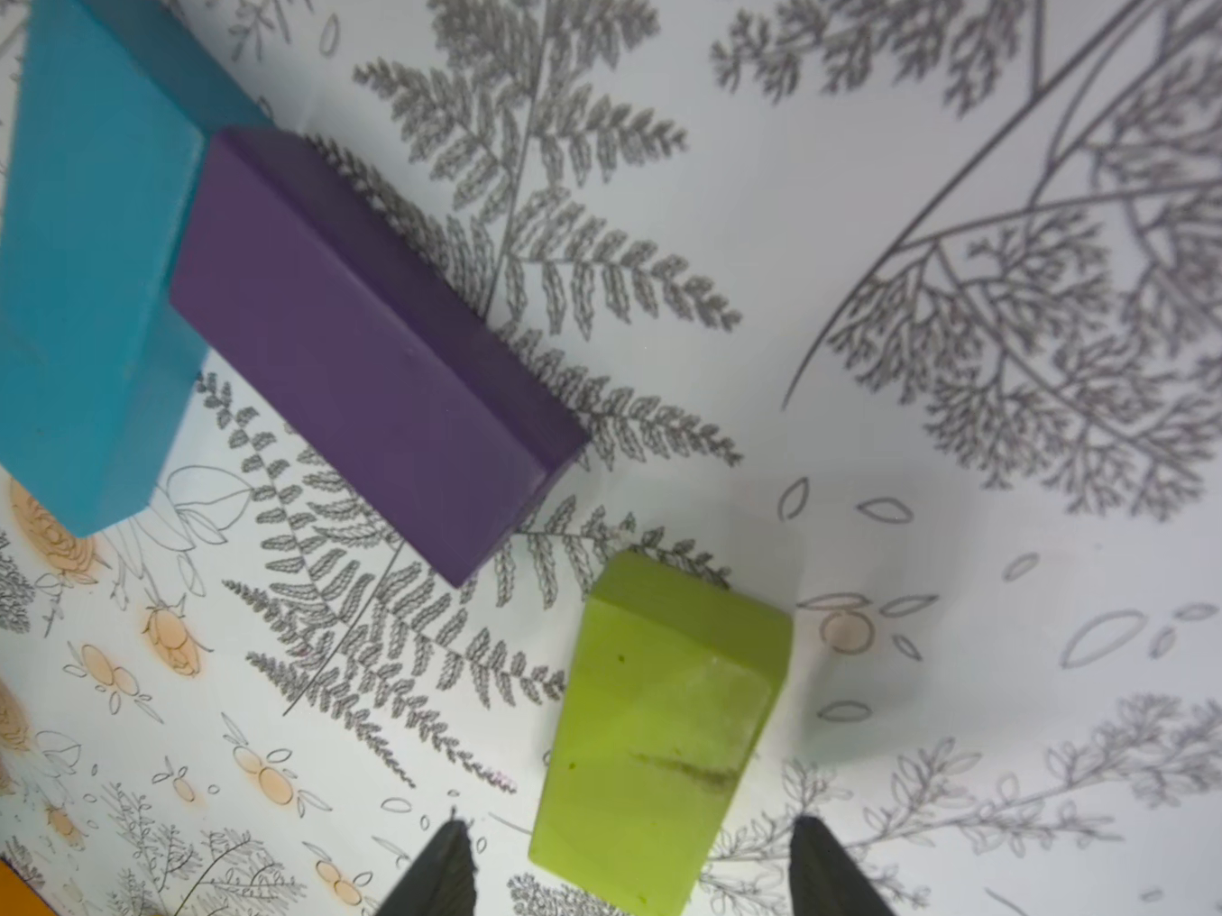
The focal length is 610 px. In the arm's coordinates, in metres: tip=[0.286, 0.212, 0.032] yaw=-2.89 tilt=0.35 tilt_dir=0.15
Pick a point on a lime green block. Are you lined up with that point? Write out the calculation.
Lime green block: pixel (662, 739)
Where the gripper would land: (638, 819)
Offset right in the picture ≈ 0.003 m
Offset up in the picture ≈ 0.016 m
Picture right, in the arm's axes = (cos(yaw), sin(yaw)) = (cos(-2.89), sin(-2.89)) = (-0.969, -0.249)
Picture up, in the arm's axes = (-sin(yaw), cos(yaw)) = (0.249, -0.969)
Move = offset right * picture right + offset up * picture up = 0.003 * (-0.969, -0.249) + 0.016 * (0.249, -0.969) = (0.001, -0.016) m
Goal = tip + move = (0.286, 0.212) + (0.001, -0.016) = (0.287, 0.196) m
Length of the move = sqrt(0.001^2 + (-0.016)^2) = 0.016 m
Lined up (within 0.02 m)? 0.016 < 0.02, so yes
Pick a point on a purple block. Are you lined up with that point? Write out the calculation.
Purple block: pixel (367, 354)
Where the gripper would land: (638, 819)
Offset right in the picture ≈ -0.040 m
Offset up in the picture ≈ 0.068 m
Picture right, in the arm's axes = (cos(yaw), sin(yaw)) = (cos(-2.89), sin(-2.89)) = (-0.969, -0.249)
Picture up, in the arm's axes = (-sin(yaw), cos(yaw)) = (0.249, -0.969)
Move = offset right * picture right + offset up * picture up = -0.040 * (-0.969, -0.249) + 0.068 * (0.249, -0.969) = (0.056, -0.056) m
Goal = tip + move = (0.286, 0.212) + (0.056, -0.056) = (0.342, 0.156) m
Length of the move = sqrt(0.056^2 + (-0.056)^2) = 0.079 m
Lined up (within 0.02 m)? 0.079 >= 0.02, so no
